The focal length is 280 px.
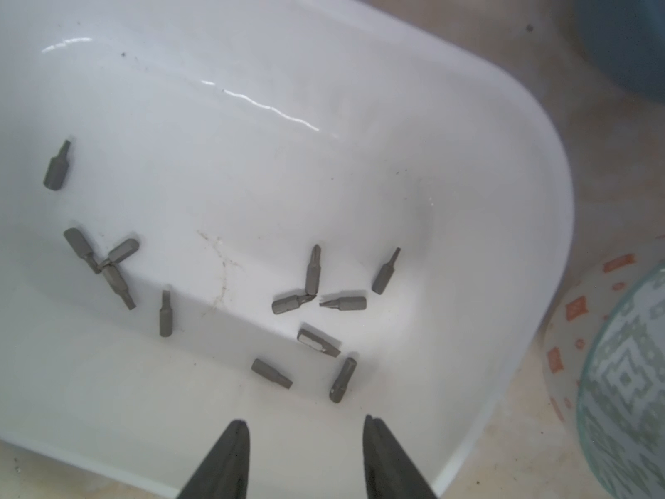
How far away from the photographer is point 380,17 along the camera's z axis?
81 mm

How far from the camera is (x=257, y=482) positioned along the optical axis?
0.365ft

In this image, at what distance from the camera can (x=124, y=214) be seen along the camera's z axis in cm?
14.1

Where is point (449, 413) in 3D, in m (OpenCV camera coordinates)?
(0.046, 0.061, 0.113)

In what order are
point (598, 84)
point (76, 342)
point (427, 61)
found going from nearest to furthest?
point (427, 61)
point (76, 342)
point (598, 84)

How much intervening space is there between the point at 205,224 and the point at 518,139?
0.14 m

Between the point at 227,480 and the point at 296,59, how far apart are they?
0.410 ft

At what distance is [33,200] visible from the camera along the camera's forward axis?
5.39 inches

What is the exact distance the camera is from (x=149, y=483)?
3.74 inches

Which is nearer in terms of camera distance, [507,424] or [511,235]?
[511,235]

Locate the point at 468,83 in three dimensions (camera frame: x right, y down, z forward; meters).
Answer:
(0.038, -0.044, 0.086)

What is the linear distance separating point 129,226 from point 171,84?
2.79 inches

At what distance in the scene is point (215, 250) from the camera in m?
0.15

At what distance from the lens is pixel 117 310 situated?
14.7cm

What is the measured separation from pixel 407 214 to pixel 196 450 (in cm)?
14.2

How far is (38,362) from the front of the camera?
0.11m
